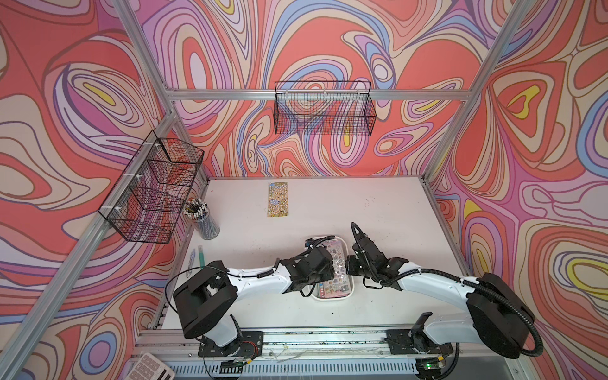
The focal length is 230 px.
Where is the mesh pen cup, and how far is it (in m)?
(209, 230), 0.957 m
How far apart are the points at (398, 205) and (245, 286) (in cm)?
86.7
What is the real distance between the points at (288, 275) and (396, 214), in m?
0.692
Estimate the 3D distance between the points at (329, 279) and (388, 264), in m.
0.199
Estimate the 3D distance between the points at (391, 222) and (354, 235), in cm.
44.8
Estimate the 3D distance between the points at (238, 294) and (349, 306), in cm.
50.4
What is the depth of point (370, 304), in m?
0.831
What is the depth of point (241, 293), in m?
0.465
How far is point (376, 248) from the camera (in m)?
0.681
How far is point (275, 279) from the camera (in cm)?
56.4
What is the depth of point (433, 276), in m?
0.536
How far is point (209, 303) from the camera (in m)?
0.436
